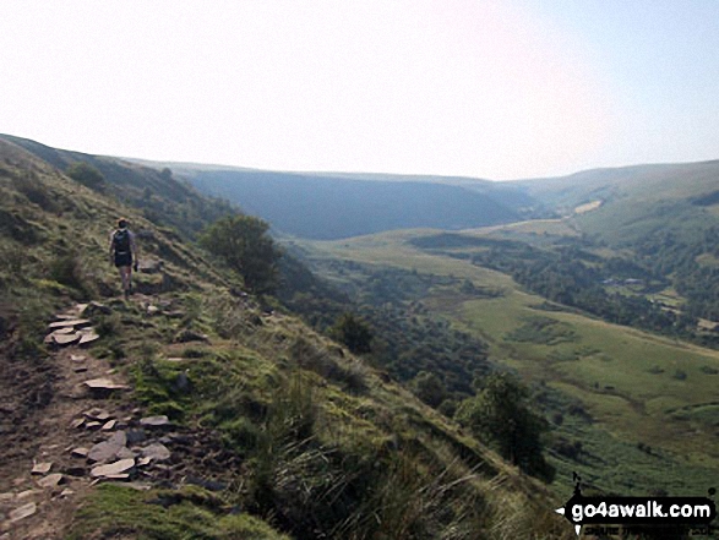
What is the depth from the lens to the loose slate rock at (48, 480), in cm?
546.9
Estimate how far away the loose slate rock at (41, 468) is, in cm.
576.6
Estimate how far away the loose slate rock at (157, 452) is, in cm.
623.0
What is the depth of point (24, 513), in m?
4.848
